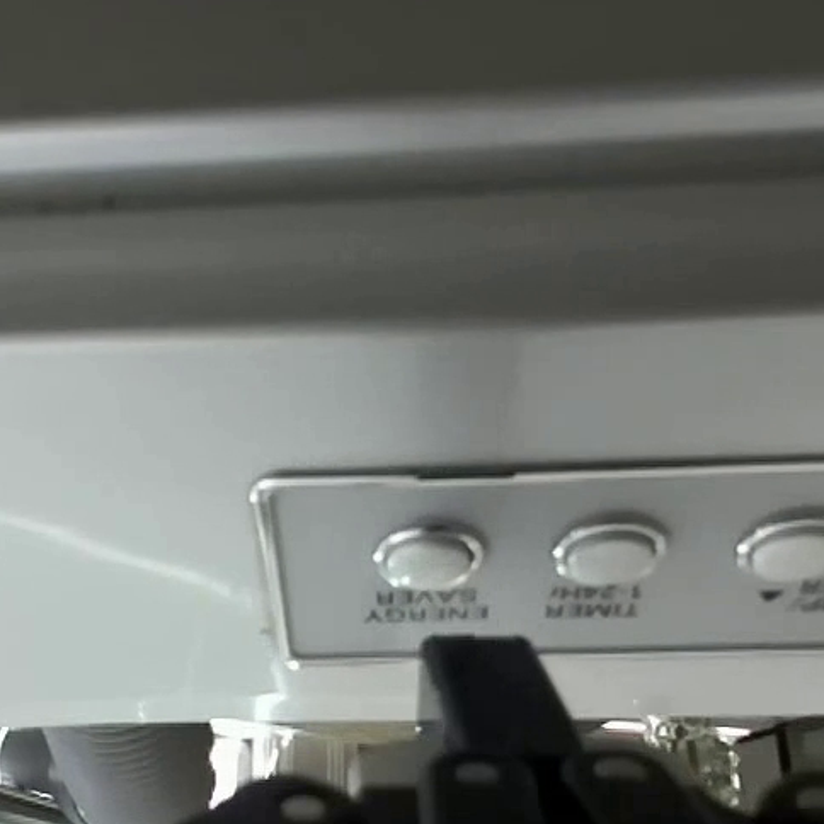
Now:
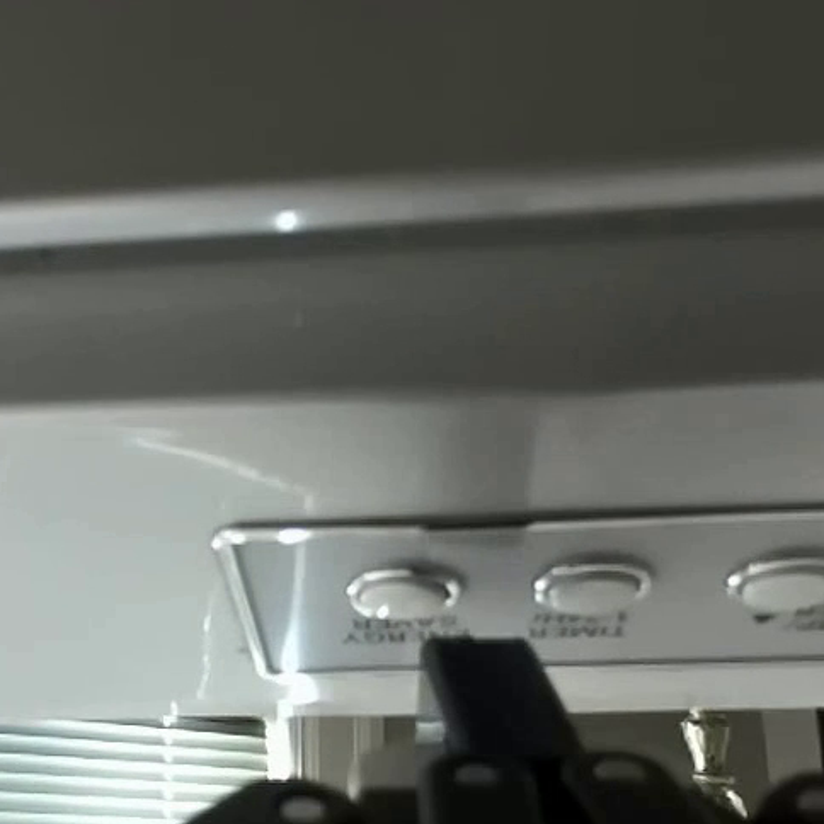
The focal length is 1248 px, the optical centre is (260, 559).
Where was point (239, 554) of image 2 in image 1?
[274, 508]
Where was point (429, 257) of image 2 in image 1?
[465, 201]
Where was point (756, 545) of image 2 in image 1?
[766, 504]
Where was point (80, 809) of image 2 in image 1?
out of view
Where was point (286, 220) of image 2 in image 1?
[341, 143]
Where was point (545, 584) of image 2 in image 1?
[564, 550]
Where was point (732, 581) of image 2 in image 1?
[742, 547]
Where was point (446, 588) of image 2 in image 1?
[471, 552]
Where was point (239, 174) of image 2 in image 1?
[300, 97]
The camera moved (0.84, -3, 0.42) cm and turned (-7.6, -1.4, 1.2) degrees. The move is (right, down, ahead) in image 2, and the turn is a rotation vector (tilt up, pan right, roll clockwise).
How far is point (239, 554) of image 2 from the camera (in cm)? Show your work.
Same point in image 1: (274, 508)
Lens distortion: small
Corrected for the turn = (274, 508) rotated by (7.6, 1.4, -1.2) degrees = (302, 340)
Shift in y = 340 - 554 = -214 px
Pixels from centre = 340 - 559 = -219 px
Depth = (focal length · move down - pixels from centre · move ahead) / shift = (1248 · (-3) - (-219) · 0.42) / (-214) = (-3744 - (-91.98)) / (-214) = -3652.02 / (-214) = 17.1 cm
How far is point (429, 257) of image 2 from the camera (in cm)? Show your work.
Same point in image 1: (465, 201)
Lens distortion: small
Corrected for the turn = (465, 201) rotated by (7.6, 1.4, -1.2) degrees = (498, 7)
Shift in y = 7 - 257 = -250 px
Pixels from centre = 7 - 559 = -552 px
Depth = (focal length · move down - pixels from centre · move ahead) / shift = (1248 · (-3) - (-552) · 0.42) / (-250) = (-3744 - (-231.84)) / (-250) = -3512.16 / (-250) = 14.0 cm
